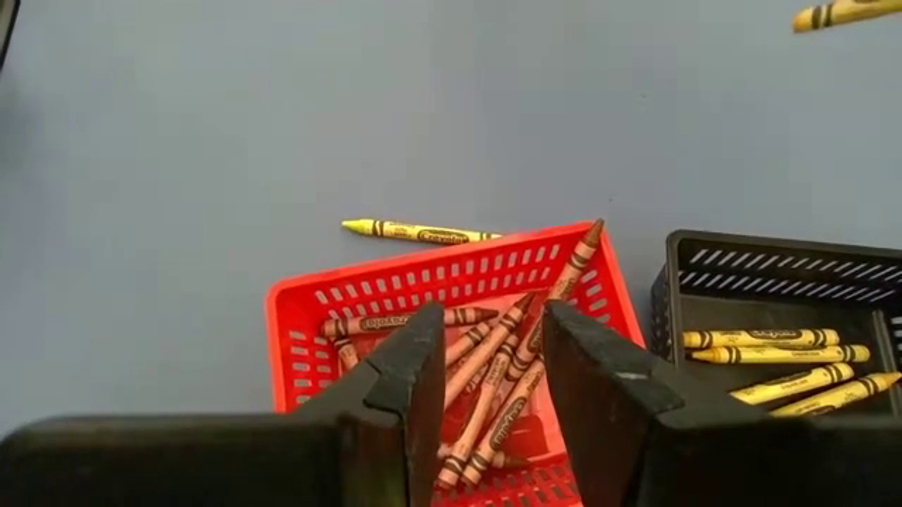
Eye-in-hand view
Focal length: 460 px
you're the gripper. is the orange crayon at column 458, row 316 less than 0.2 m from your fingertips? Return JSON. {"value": true}
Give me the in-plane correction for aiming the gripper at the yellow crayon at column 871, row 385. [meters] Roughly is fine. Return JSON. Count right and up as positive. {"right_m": 0.20, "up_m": -0.09}
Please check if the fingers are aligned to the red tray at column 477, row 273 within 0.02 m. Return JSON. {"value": false}
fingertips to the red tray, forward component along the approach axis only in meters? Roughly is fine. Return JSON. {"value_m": 0.11}
